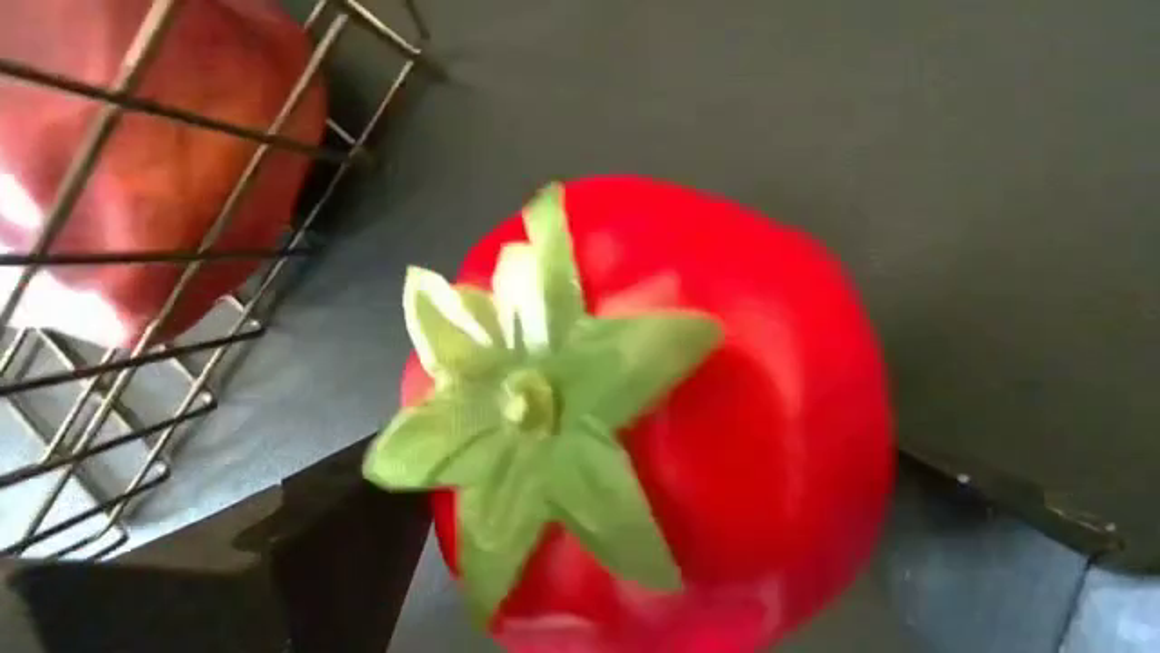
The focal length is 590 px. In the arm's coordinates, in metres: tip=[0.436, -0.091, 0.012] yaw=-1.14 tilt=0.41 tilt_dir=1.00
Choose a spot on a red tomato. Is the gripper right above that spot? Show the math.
Red tomato: pixel (763, 447)
Spot straight below the gripper: (639, 434)
Error right in the picture ≈ 0.019 m
Error up in the picture ≈ 0.006 m (as if seen from straight overhead; perspective puts the point's pixel below the landing spot)
Picture right, in the arm's axes = (cos(yaw), sin(yaw)) = (cos(-1.14), sin(-1.14)) = (0.418, -0.909)
Picture up, in the arm's axes = (-sin(yaw), cos(yaw)) = (0.909, 0.418)
Move = error right · picture right + error up · picture up = 0.019 · (0.418, -0.909) + 0.006 · (0.909, 0.418) = (0.013, -0.015) m
New position = tip + move = (0.436, -0.091) + (0.013, -0.015) = (0.449, -0.106) m
Length of the move = √(0.013² + (-0.015)²) = 0.01985 m
Lined up (within 0.02 m)? 0.01985 < 0.02, so yes
